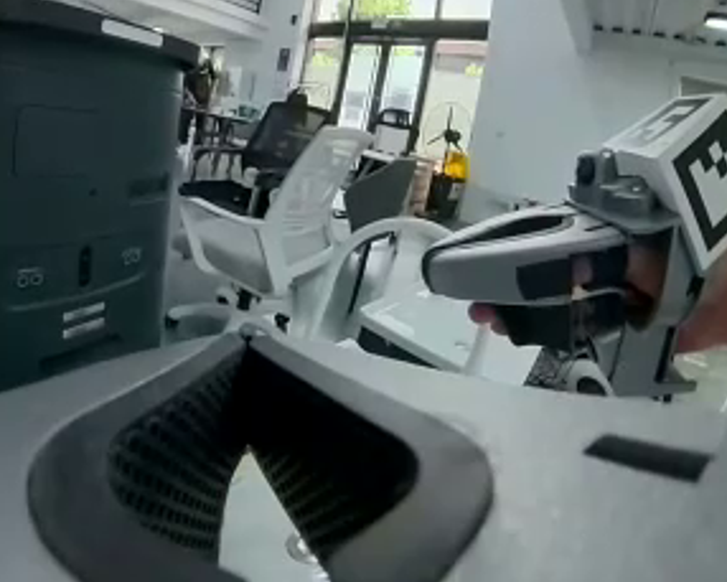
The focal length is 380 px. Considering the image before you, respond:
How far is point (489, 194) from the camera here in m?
4.941

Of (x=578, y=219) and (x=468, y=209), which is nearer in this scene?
(x=578, y=219)

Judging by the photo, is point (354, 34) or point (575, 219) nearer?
point (575, 219)

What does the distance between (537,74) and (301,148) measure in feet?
12.590

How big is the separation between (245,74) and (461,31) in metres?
3.907

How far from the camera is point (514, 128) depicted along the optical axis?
14.966 ft

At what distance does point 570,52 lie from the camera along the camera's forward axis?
3.991 m

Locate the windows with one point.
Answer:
(397, 13)

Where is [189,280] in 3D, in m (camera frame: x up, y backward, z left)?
(0.015, -1.840, 0.860)

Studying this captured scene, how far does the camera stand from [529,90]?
14.256 feet

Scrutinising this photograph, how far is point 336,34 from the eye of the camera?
555.0 centimetres

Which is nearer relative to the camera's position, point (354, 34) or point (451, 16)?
point (451, 16)

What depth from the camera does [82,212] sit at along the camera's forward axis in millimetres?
558

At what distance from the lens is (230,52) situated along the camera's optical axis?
5.883 meters

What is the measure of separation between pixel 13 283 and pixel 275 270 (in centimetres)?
70.4

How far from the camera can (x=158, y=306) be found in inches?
35.64

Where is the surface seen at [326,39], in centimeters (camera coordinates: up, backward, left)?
(426.0, -568.5, 41.9)

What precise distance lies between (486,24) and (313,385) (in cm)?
593.3
